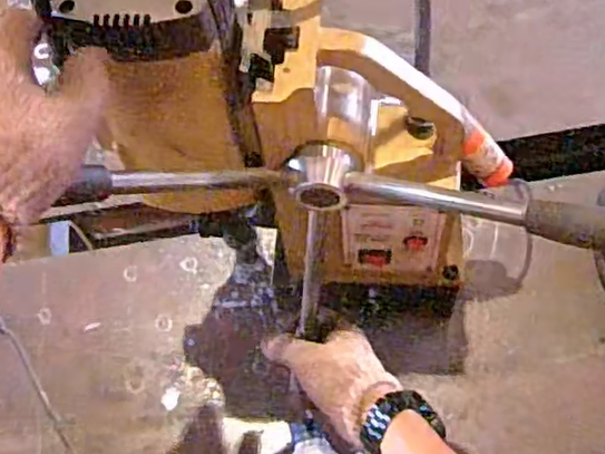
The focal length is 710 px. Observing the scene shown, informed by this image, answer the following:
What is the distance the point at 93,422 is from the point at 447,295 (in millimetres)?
398

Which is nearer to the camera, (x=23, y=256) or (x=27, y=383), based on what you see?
(x=27, y=383)

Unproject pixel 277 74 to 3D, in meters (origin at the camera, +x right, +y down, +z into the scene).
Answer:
(-0.016, -0.101, 0.485)

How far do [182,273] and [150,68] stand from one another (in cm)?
41.3

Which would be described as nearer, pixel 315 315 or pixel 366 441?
pixel 366 441

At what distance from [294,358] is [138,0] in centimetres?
31.6

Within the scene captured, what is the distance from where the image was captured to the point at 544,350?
2.465 feet

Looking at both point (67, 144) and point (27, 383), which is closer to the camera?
point (67, 144)

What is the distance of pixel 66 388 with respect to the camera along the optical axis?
0.77 metres

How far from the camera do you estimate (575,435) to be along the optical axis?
28.25 inches

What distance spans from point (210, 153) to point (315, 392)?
0.22 m

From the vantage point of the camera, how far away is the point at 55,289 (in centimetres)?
84.0

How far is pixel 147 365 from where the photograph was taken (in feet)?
2.57

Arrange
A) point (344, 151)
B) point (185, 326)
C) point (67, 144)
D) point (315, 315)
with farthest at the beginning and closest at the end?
point (185, 326) > point (315, 315) > point (344, 151) > point (67, 144)

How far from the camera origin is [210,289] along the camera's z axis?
2.718ft

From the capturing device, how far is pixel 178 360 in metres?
0.79

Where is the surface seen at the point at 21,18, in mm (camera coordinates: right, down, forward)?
(-148, -109, 388)

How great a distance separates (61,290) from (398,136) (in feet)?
1.50

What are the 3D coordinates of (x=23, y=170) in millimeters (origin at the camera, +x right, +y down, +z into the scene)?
(-137, -27, 358)

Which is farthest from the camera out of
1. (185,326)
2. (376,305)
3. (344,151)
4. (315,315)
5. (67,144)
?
(185,326)

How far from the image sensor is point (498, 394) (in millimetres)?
742

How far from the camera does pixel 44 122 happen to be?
368 millimetres

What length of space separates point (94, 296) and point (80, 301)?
0.02 meters
